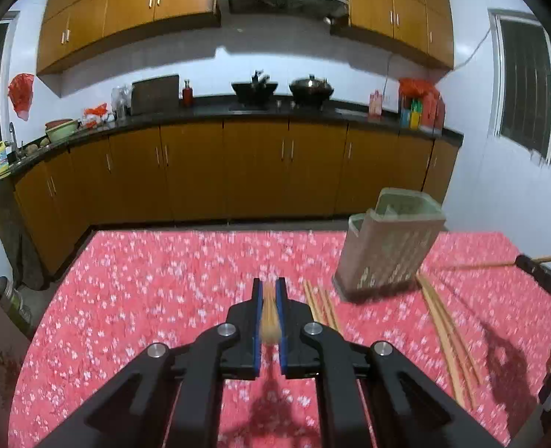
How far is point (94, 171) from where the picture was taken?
3.786 feet

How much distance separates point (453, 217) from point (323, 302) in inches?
80.96

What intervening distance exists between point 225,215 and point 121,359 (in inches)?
53.41

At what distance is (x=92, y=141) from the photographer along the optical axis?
3.442ft

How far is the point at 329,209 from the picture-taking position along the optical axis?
161.4cm

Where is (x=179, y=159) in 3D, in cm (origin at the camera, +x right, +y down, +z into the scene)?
(-58.1, -39.2, 125.1)

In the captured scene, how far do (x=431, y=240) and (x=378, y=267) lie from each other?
90mm

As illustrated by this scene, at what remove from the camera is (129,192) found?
4.251 feet

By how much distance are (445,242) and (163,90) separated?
76.71 inches

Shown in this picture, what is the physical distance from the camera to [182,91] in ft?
4.716

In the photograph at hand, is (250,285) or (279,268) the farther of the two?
(279,268)

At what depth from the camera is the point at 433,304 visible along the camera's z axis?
0.287 m

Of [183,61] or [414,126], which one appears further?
[414,126]

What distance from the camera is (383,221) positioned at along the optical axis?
21.9cm

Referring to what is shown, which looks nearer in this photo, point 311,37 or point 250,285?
point 250,285

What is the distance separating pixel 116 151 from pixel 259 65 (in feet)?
4.037

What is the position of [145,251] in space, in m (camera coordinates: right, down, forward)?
(-0.230, 0.049, 0.355)

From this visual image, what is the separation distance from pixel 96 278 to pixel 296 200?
135.1cm

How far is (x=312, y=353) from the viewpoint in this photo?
66mm

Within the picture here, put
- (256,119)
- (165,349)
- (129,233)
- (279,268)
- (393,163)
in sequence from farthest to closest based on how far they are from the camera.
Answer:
(393,163), (256,119), (129,233), (279,268), (165,349)

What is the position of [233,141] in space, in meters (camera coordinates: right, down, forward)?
(-0.244, -0.482, 1.253)

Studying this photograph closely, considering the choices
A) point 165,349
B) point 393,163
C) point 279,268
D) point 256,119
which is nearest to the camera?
point 165,349

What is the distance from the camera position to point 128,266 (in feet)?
1.049
